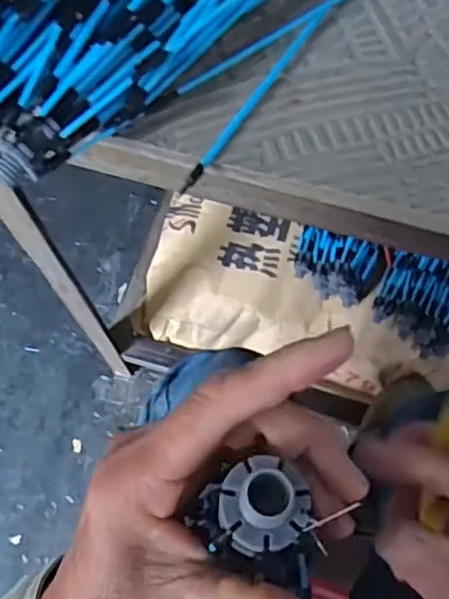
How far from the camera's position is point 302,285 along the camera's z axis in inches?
35.56

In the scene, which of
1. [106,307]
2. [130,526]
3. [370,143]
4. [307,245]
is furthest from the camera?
[106,307]

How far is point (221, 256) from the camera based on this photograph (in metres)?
0.930

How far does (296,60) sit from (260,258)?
56.4 cm

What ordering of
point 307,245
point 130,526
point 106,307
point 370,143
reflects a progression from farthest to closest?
point 106,307 → point 307,245 → point 370,143 → point 130,526

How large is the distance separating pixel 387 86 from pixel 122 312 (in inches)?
26.73

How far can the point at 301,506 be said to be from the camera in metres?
0.178

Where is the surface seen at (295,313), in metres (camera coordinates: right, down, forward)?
(0.099, 0.020, 0.907)

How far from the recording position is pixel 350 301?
87.8 centimetres

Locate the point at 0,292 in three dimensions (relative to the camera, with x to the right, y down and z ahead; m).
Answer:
(-0.382, -0.012, 1.100)

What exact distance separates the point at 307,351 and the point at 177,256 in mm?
772

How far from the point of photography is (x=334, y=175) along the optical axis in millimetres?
338

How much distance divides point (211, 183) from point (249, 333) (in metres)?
0.556

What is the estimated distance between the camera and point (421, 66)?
362mm

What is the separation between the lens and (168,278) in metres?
0.954

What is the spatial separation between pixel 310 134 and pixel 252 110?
34 millimetres

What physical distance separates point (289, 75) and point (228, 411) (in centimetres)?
23.4

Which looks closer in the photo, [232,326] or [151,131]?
[151,131]

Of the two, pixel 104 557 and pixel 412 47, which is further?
pixel 412 47

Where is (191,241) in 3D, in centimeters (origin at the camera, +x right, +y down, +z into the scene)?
(-4.8, -8.5, 94.8)

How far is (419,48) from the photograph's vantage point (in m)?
0.366

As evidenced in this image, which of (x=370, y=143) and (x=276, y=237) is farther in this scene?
(x=276, y=237)

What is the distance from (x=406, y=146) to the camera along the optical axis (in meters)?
0.346
